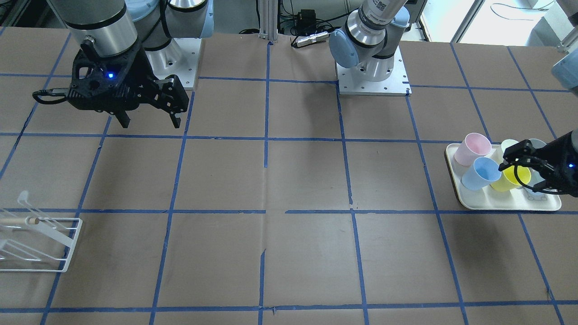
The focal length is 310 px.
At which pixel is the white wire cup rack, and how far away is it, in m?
(30, 241), 0.776 m
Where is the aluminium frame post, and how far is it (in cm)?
(268, 16), 110.8 cm
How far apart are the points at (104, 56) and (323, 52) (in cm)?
88.4
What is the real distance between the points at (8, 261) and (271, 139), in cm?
72.1
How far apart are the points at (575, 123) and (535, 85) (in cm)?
18.4
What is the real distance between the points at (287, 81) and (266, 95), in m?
0.10
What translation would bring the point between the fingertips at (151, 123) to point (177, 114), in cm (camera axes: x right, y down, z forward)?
5.6, -1.1, -3.0
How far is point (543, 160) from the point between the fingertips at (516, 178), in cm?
9.8
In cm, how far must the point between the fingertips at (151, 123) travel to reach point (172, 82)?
12.0
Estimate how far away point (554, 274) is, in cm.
80.3
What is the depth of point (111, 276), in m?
0.75
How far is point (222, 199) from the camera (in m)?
0.87
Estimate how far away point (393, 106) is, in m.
1.06
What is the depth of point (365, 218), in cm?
85.8
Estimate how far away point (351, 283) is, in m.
0.77
